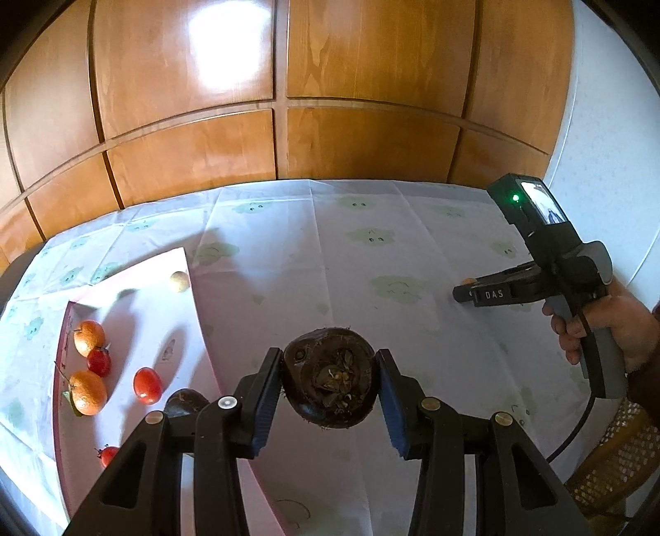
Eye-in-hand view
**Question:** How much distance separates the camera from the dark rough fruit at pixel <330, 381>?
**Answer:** 96 mm.

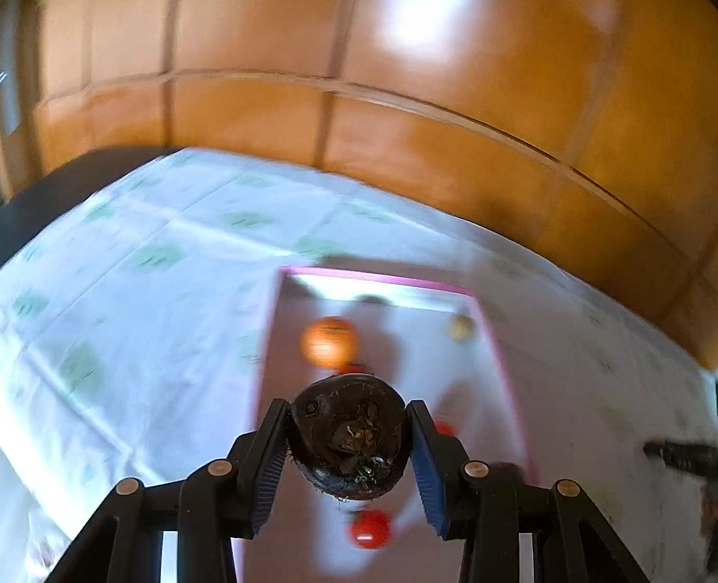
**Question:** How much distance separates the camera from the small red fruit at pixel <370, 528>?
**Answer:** 135 mm.

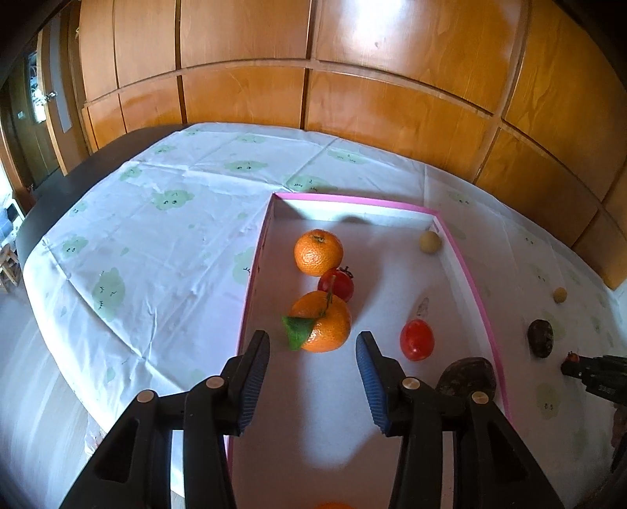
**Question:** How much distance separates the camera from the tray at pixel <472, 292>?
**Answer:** 176 mm.

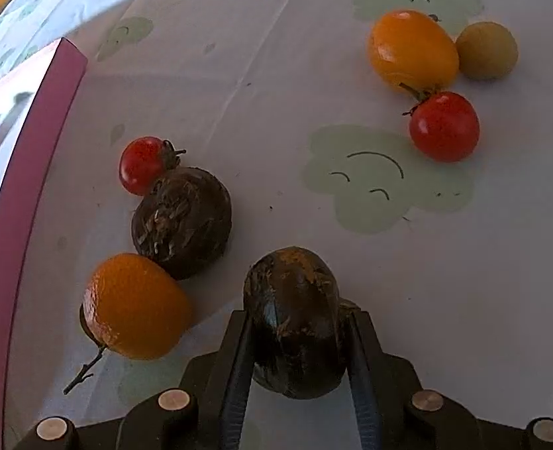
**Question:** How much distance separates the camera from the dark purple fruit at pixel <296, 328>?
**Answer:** 103 mm.

